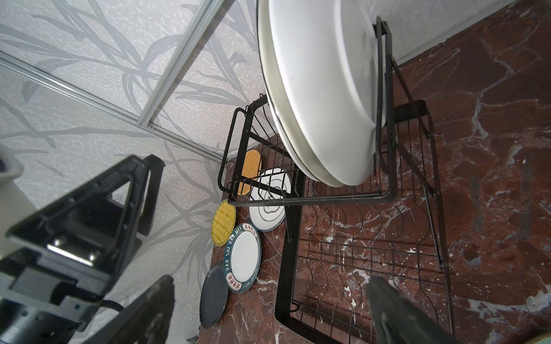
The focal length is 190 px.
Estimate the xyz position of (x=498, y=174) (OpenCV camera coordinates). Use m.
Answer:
(0.349, 0.002, 0.294)

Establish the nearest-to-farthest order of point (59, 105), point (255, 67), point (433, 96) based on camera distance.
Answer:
point (433, 96), point (255, 67), point (59, 105)

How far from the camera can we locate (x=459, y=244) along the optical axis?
30.1 centimetres

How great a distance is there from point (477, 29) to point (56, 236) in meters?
0.664

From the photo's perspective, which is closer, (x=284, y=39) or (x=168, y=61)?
(x=284, y=39)

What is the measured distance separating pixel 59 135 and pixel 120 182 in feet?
2.519

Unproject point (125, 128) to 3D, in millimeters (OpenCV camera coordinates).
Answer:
(-573, -165, 771)

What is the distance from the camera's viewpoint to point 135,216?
148 mm

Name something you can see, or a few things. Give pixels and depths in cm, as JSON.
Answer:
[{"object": "black plate", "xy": [213, 297], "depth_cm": 69.5}, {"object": "teal-rimmed white plate", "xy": [241, 259], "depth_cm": 65.5}, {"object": "white emblem plate", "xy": [267, 217], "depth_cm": 62.6}]

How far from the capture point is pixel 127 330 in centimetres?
6.5

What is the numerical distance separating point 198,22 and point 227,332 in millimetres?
796

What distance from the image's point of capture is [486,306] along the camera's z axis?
26.4cm

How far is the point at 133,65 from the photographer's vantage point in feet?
1.905

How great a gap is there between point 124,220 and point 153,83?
63.7cm

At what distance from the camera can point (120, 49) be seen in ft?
1.760

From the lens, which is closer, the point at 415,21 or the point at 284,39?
the point at 284,39

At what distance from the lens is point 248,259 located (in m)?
0.632

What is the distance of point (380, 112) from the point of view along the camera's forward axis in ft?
0.546
